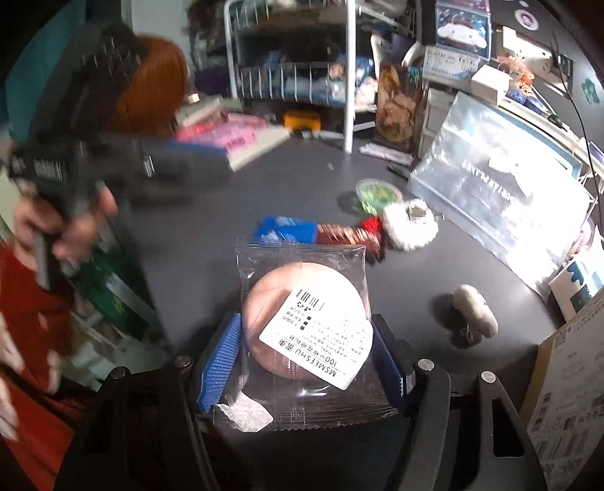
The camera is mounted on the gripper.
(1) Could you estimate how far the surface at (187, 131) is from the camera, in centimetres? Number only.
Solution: 35
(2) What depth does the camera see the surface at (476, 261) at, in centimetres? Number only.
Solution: 18
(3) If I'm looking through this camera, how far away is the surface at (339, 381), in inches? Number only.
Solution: 3
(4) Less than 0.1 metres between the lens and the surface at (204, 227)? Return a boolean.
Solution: false
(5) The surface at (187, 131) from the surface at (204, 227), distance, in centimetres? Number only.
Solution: 27
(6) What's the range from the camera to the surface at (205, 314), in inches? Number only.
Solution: 6
